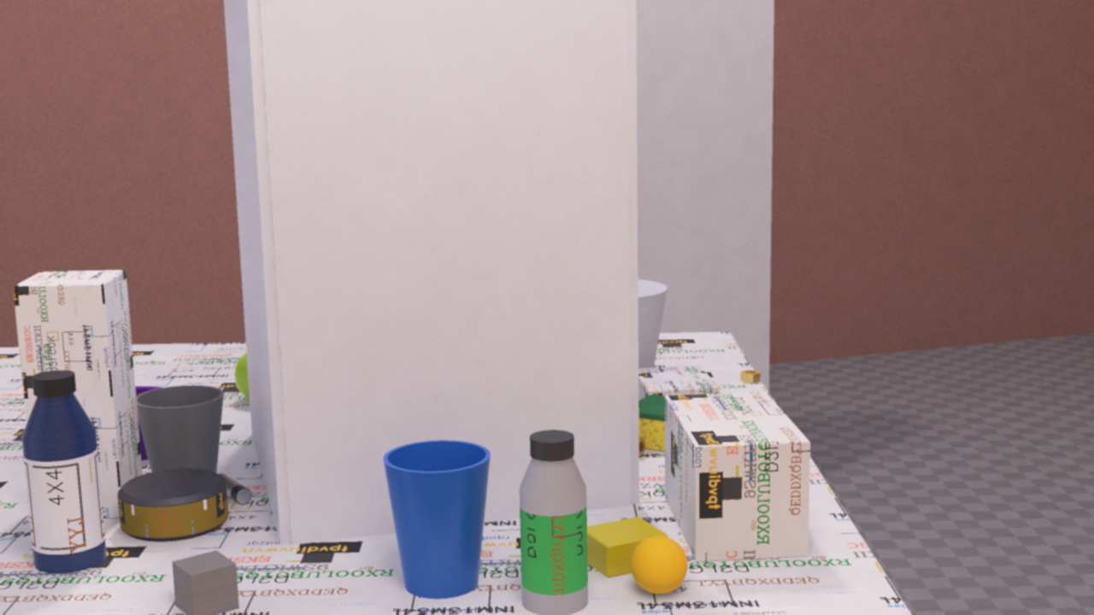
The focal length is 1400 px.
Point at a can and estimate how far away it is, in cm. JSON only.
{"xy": [173, 505], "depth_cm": 108.8}
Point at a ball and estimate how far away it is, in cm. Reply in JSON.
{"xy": [659, 565], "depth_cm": 96.0}
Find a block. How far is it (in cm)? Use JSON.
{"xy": [617, 544], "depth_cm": 100.7}
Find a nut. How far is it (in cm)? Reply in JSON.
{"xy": [750, 376], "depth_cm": 153.1}
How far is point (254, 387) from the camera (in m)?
1.28
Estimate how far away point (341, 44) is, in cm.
102.4
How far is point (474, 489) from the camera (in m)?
0.97
